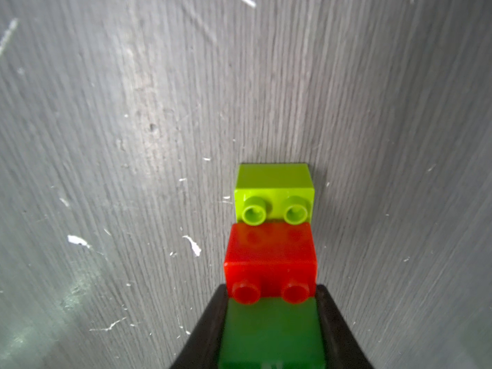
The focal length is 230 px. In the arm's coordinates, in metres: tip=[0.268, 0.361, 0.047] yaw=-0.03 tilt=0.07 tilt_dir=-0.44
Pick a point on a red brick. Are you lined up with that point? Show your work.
Red brick: at (269, 259)
Where the gripper would land: (276, 231)
Error right in the image ~ -0.005 m
Error up in the image ~ 0.027 m (measured in the arm's xy plane; from this camera angle, the point appears below the landing spot)
Image right, in the arm's axes = (cos(yaw), sin(yaw)) = (cos(-0.03), sin(-0.03)) = (1.000, -0.030)
Image up, in the arm's axes = (-sin(yaw), cos(yaw)) = (0.030, 1.000)
Move = error right * image right + error up * image up = -0.005 * (1.000, -0.030) + 0.027 * (0.030, 1.000) = (-0.004, 0.027) m
Target = tip + move = (0.268, 0.361) + (-0.004, 0.027) = (0.264, 0.388) m
Length of the move = sqrt((-0.004)**2 + 0.027**2) = 0.027 m
Lined up (within 0.02 m)? 0.027 >= 0.02, so no
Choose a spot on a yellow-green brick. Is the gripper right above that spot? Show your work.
Yellow-green brick: at (273, 184)
Where the gripper would land: (276, 231)
Error right in the image ~ -0.002 m
Error up in the image ~ 0.040 m
Image right, in the arm's axes = (cos(yaw), sin(yaw)) = (cos(-0.03), sin(-0.03)) = (1.000, -0.030)
Image up, in the arm's axes = (-sin(yaw), cos(yaw)) = (0.030, 1.000)
Move = error right * image right + error up * image up = -0.002 * (1.000, -0.030) + 0.040 * (0.030, 1.000) = (-0.001, 0.040) m
Target = tip + move = (0.268, 0.361) + (-0.001, 0.040) = (0.267, 0.401) m
Length of the move = sqrt((-0.001)**2 + 0.040**2) = 0.040 m
Lined up (within 0.02 m)? 0.040 >= 0.02, so no
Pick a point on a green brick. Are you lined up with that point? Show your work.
Green brick: at (271, 335)
Where the gripper would land: (276, 231)
Error right in the image ~ -0.004 m
Error up in the image ~ 0.013 m (measured in the arm's xy plane; from this camera angle, the point appears below the landing spot)
Image right, in the arm's axes = (cos(yaw), sin(yaw)) = (cos(-0.03), sin(-0.03)) = (1.000, -0.030)
Image up, in the arm's axes = (-sin(yaw), cos(yaw)) = (0.030, 1.000)
Move = error right * image right + error up * image up = -0.004 * (1.000, -0.030) + 0.013 * (0.030, 1.000) = (-0.004, 0.013) m
Target = tip + move = (0.268, 0.361) + (-0.004, 0.013) = (0.264, 0.374) m
Length of the move = sqrt((-0.004)**2 + 0.013**2) = 0.014 m
Lined up (within 0.02 m)? 0.014 < 0.02, so yes
